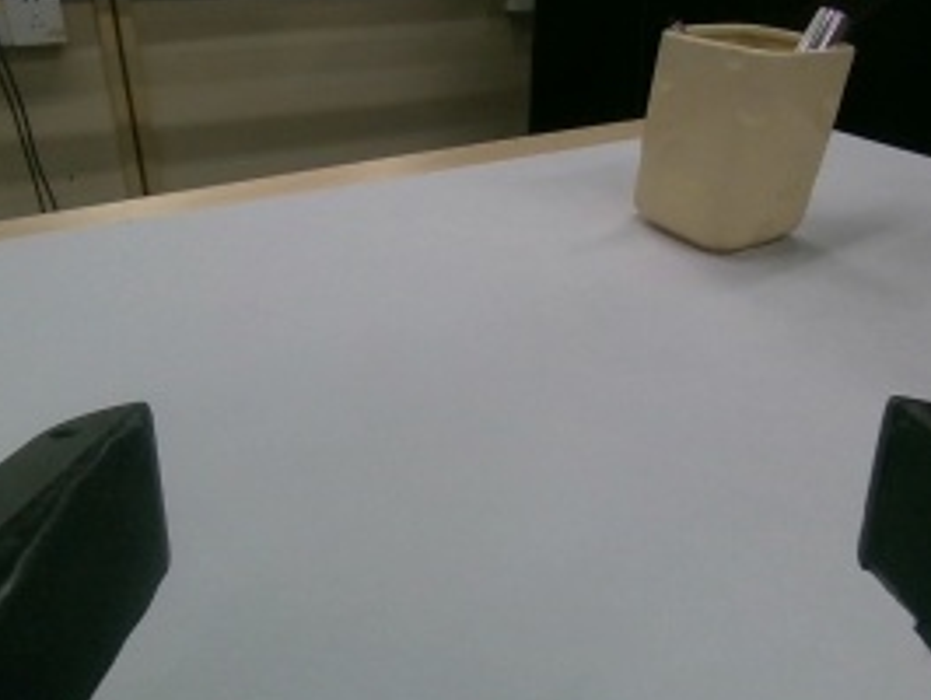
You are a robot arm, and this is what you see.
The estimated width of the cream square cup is 9.8 cm.
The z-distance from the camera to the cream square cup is 38.8 cm.
